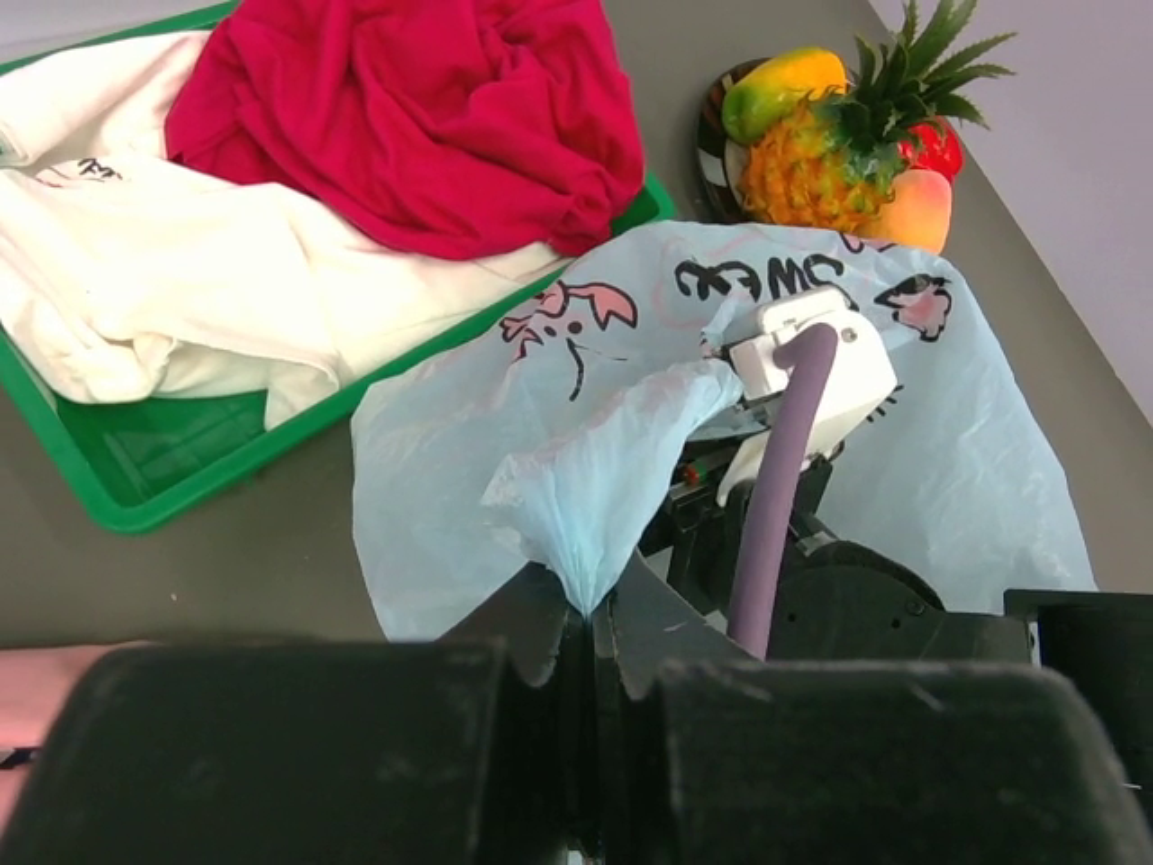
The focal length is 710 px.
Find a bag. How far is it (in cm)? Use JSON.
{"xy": [573, 379], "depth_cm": 26.0}
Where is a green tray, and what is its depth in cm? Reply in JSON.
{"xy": [146, 460], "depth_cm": 37.8}
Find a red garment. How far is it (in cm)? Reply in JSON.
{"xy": [462, 127], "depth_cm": 41.5}
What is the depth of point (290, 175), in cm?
40.0
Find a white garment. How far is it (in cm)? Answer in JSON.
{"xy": [157, 278], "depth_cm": 37.5}
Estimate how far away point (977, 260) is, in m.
0.632
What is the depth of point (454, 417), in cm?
24.5
